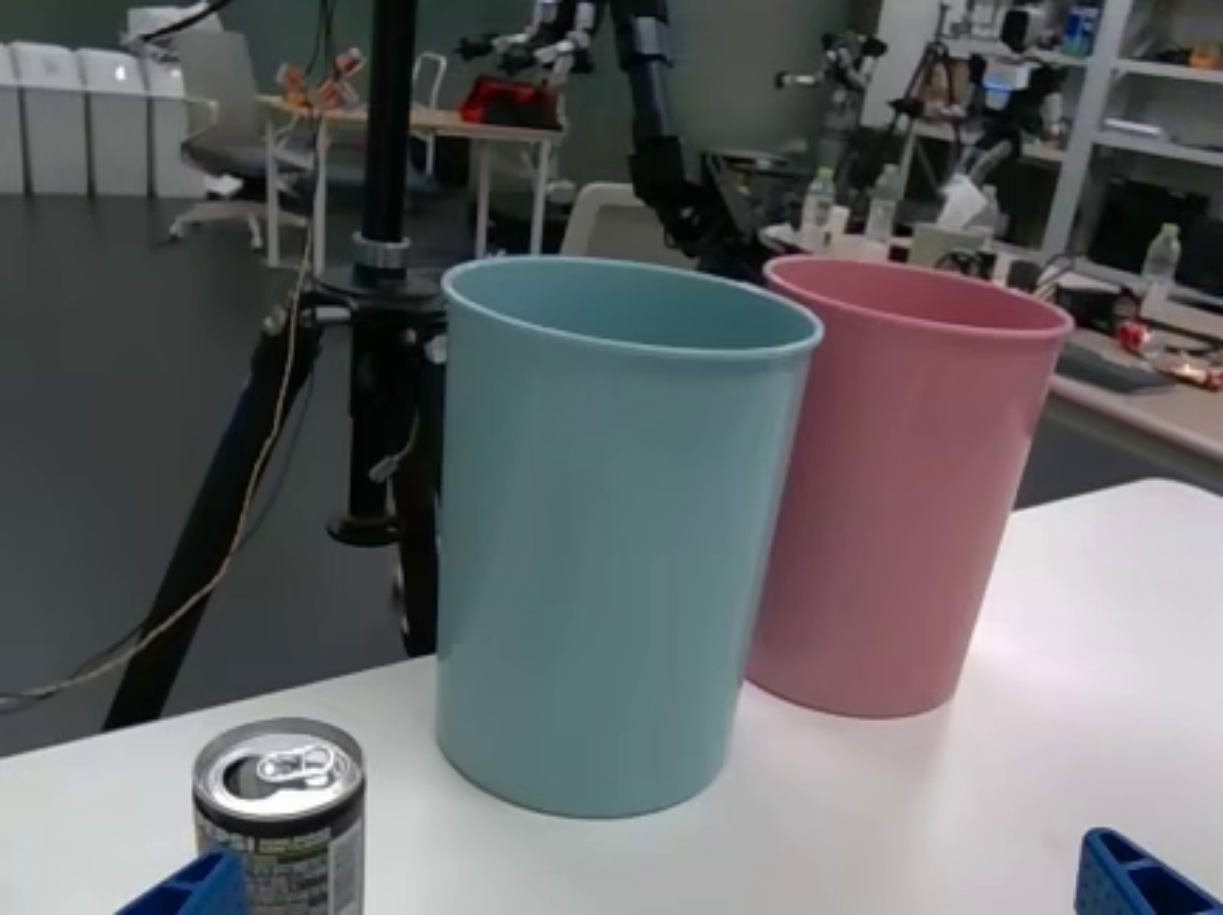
Is the light blue bin @ (614, 487)'s width under 320 mm?
yes
From where the camera stands, is the can @ (295, 809) or the light blue bin @ (614, 487) closer?
the can
What's the overall length of the light blue bin @ (614, 487)?
267 mm
